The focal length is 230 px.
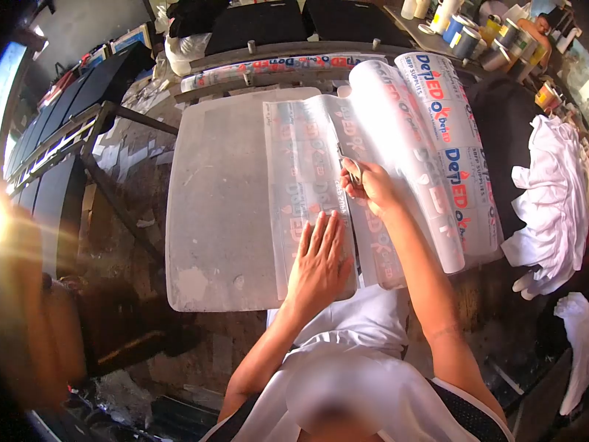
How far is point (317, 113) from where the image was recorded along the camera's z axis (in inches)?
20.64

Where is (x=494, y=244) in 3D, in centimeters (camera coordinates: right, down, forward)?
(43.1, 5.4, 35.1)

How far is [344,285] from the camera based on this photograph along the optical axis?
0.406 m

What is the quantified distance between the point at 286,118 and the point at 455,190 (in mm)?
429

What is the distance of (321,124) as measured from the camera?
0.516 m

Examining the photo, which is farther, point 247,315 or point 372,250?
point 247,315

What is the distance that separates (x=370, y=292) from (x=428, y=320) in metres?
0.248

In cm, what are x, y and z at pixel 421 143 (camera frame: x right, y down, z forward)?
(23.4, -14.4, 35.8)

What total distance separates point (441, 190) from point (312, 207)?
0.257 m

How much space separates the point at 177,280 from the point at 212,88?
1.987 ft

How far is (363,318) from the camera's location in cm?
56.7

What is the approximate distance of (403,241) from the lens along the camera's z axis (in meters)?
0.368

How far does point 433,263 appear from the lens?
0.343m

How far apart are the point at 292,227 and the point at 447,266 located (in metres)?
0.308

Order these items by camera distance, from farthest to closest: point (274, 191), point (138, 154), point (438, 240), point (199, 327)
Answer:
point (138, 154), point (199, 327), point (274, 191), point (438, 240)

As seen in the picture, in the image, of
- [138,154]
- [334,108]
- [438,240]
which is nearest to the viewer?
[438,240]

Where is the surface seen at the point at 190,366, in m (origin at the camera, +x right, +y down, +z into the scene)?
(-0.664, 0.893, 1.092)

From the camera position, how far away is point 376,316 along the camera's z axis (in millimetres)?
550

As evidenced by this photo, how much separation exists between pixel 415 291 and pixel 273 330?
270mm

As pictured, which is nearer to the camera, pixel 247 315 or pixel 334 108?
pixel 334 108

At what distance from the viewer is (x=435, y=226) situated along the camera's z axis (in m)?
0.339

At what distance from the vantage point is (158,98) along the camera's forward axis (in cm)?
158.5
